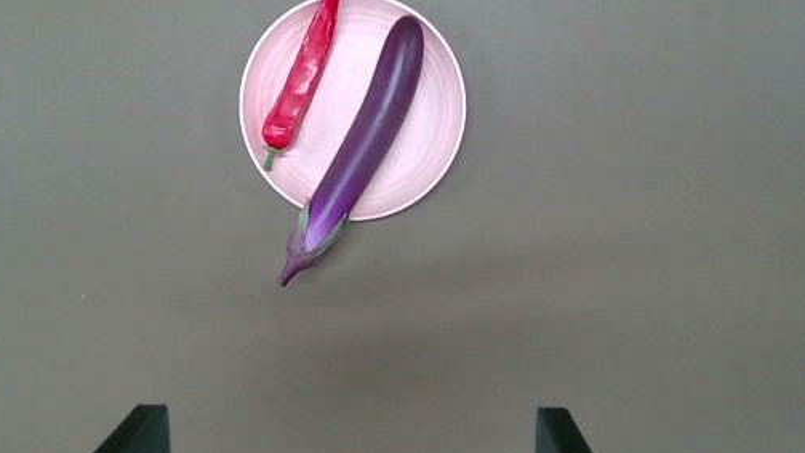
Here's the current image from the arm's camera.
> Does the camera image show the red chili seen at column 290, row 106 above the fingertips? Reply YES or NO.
YES
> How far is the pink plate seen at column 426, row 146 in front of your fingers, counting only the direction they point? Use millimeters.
400
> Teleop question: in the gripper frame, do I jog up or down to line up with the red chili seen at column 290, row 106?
up
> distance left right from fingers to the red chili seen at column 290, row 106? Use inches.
left by 3.1
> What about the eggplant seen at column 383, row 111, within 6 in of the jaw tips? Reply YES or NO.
NO
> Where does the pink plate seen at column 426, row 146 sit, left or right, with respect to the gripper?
right
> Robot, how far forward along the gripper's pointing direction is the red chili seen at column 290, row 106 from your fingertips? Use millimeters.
381
